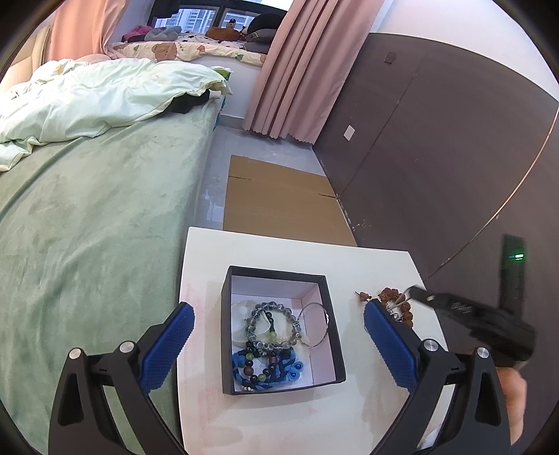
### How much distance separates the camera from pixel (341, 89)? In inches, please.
52 inches

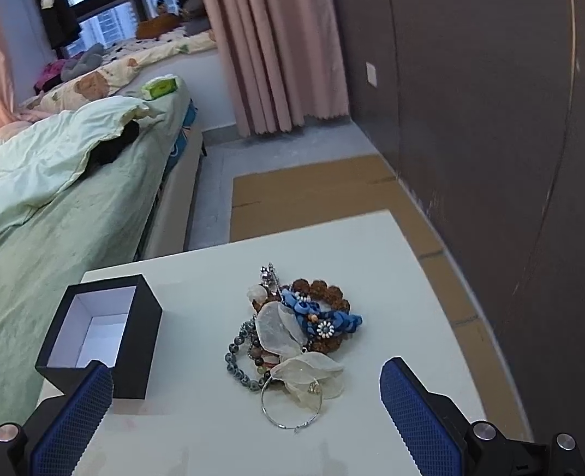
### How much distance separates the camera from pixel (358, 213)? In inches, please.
47 inches

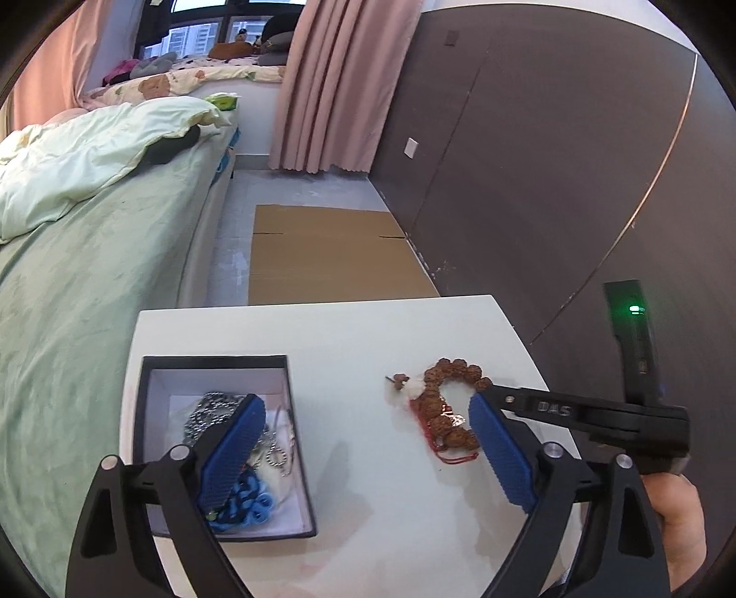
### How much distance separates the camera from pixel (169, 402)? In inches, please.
7 inches

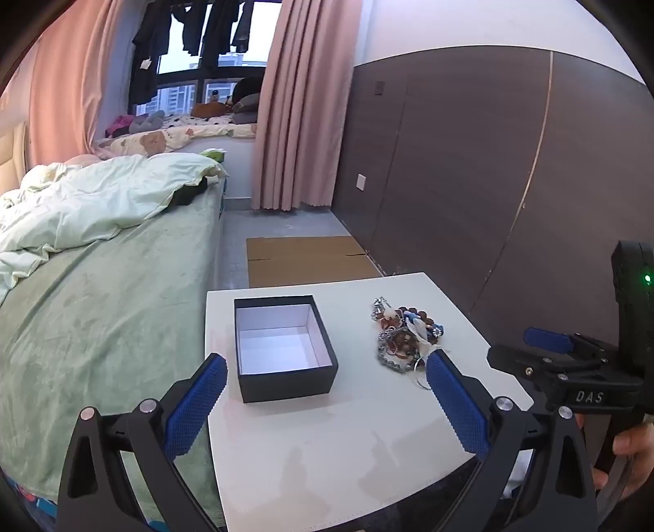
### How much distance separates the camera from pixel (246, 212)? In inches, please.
70 inches

